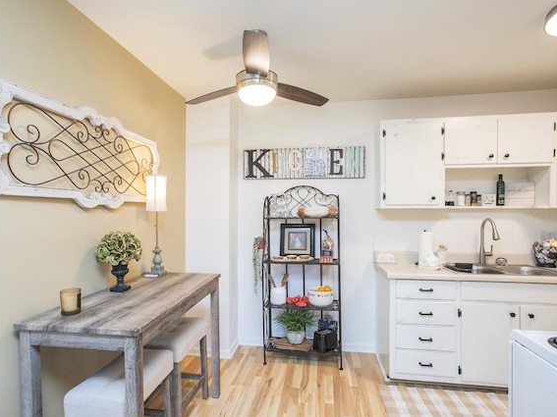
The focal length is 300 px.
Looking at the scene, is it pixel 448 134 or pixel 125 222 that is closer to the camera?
pixel 125 222

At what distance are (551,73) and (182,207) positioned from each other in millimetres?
3381

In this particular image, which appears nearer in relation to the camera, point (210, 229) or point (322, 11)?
point (322, 11)

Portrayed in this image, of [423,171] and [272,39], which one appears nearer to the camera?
[272,39]

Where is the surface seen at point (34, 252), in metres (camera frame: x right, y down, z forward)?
(-1.17, 0.21, 1.42)

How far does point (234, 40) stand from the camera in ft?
6.40

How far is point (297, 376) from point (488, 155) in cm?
249

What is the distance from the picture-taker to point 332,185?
10.0ft

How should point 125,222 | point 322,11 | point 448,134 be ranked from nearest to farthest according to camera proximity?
point 322,11
point 125,222
point 448,134

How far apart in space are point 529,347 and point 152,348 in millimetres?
1866

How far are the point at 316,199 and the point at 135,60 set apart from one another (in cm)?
197

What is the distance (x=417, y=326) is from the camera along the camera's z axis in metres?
2.41

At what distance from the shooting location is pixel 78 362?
5.47 ft

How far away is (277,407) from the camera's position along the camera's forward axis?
2.12 m

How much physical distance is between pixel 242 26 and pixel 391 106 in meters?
1.82

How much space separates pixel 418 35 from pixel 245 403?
2787mm

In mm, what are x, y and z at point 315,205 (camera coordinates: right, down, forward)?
(380, -30, 3042)

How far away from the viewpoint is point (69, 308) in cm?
136

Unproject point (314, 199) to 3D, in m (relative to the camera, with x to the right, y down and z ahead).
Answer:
(0.37, -0.09, 3.07)

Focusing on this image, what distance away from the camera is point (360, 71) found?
2398mm

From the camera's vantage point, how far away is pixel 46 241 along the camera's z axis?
4.87ft

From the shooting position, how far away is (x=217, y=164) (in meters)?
2.94

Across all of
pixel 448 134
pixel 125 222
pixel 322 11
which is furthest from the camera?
pixel 448 134
